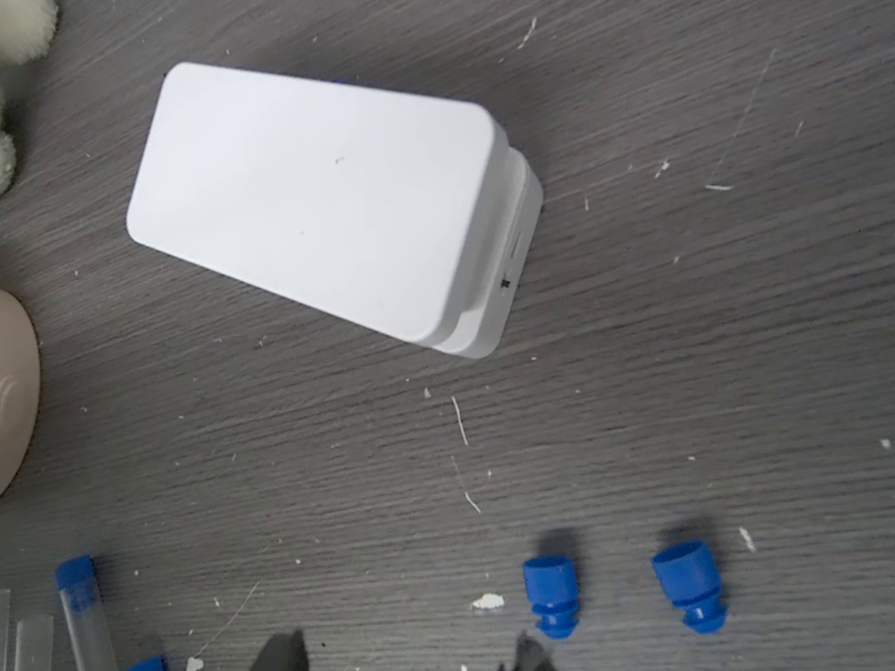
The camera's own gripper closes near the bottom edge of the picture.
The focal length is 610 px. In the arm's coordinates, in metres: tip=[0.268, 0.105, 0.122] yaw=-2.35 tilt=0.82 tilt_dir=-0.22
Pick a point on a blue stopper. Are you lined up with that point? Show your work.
Blue stopper: at (689, 575)
Going straight down, the gripper lands at: (608, 558)
Offset right in the image ~ 0.025 m
Offset up in the image ~ 0.000 m
Image right, in the arm's axes = (cos(yaw), sin(yaw)) = (cos(-2.35), sin(-2.35)) = (-0.703, -0.711)
Image up, in the arm's axes = (-sin(yaw), cos(yaw)) = (0.711, -0.703)
Move = offset right * image right + offset up * image up = 0.025 * (-0.703, -0.711) + 0.000 * (0.711, -0.703) = (-0.018, -0.018) m
Target = tip + move = (0.268, 0.105) + (-0.018, -0.018) = (0.250, 0.087) m
Length of the move = sqrt((-0.018)**2 + (-0.018)**2) = 0.025 m
Lined up (within 0.02 m)? 0.025 >= 0.02, so no
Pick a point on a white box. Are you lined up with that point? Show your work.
White box: at (359, 201)
Going straight down, the gripper lands at: (608, 558)
Offset right in the image ~ -0.055 m
Offset up in the image ~ 0.100 m
Image right, in the arm's axes = (cos(yaw), sin(yaw)) = (cos(-2.35), sin(-2.35)) = (-0.703, -0.711)
Image up, in the arm's axes = (-sin(yaw), cos(yaw)) = (0.711, -0.703)
Move = offset right * image right + offset up * image up = -0.055 * (-0.703, -0.711) + 0.100 * (0.711, -0.703) = (0.110, -0.031) m
Target = tip + move = (0.268, 0.105) + (0.110, -0.031) = (0.378, 0.074) m
Length of the move = sqrt(0.110**2 + (-0.031)**2) = 0.114 m
Lined up (within 0.02 m)? 0.114 >= 0.02, so no
